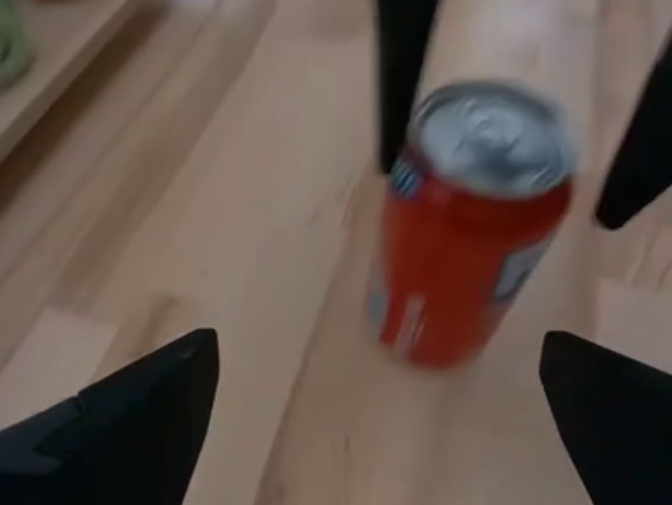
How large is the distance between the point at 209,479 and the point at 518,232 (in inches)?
6.41

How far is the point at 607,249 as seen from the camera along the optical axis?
305mm

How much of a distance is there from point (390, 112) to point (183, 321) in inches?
6.52

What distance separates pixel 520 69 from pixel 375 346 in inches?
10.06

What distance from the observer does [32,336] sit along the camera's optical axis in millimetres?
261

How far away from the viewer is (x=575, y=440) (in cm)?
9.4

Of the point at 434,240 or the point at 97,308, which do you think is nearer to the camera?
the point at 434,240

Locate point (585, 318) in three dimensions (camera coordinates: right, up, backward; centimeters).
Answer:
(13.1, -3.5, -27.8)

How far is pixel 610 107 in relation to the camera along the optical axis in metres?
0.378

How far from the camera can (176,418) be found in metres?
0.084

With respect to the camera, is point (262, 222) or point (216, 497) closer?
point (216, 497)

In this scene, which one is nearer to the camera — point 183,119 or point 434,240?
point 434,240

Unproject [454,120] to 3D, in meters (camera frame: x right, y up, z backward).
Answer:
(0.040, 0.044, -0.179)

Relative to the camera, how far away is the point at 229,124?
35.4 cm

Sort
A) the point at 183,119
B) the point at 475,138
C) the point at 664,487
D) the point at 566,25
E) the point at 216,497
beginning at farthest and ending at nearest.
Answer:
the point at 566,25, the point at 183,119, the point at 216,497, the point at 475,138, the point at 664,487

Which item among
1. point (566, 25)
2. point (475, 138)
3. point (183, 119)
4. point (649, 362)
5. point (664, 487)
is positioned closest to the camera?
point (664, 487)

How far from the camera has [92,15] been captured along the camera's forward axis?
1.126ft

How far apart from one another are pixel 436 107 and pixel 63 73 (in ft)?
0.790

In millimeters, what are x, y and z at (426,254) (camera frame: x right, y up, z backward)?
(31, -1, -186)

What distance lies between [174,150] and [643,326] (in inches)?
11.40

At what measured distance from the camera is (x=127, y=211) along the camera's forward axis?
0.309m

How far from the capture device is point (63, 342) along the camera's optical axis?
26.0 centimetres

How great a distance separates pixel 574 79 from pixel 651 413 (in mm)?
377
